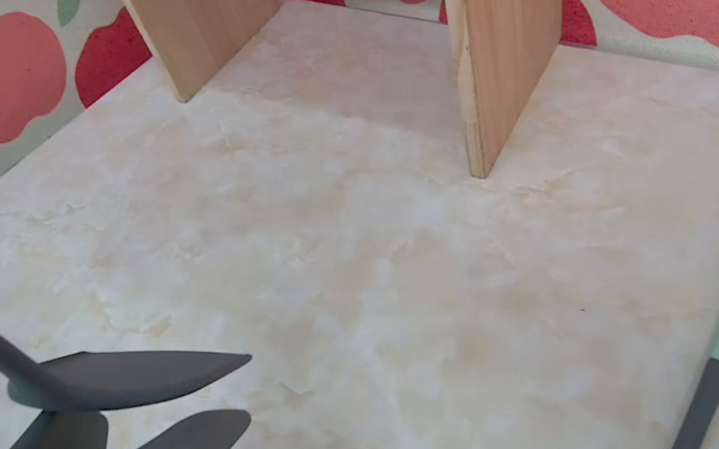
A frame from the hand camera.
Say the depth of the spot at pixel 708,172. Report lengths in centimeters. approx. 41.5 centimeters
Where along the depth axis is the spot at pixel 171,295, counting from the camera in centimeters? approx. 46.4 centimeters
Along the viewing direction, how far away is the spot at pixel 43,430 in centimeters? approx. 19.7 centimeters
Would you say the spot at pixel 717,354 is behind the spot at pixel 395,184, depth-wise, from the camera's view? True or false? false
